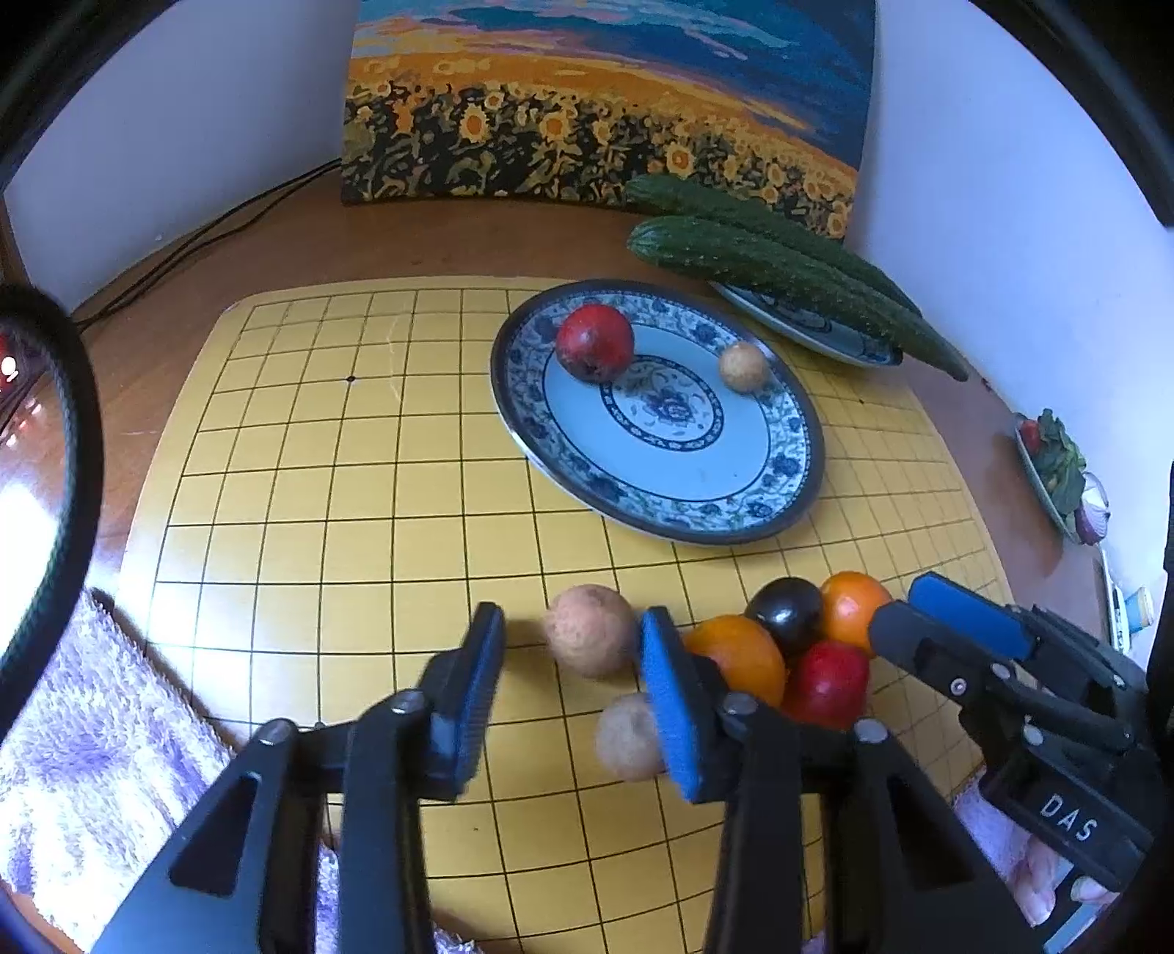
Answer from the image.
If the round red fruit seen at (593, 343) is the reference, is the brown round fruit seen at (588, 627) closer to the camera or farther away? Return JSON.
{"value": "closer"}

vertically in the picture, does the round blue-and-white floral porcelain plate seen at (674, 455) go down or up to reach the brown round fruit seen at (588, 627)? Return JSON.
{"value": "down"}

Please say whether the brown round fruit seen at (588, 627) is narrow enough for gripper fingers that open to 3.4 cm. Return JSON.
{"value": true}

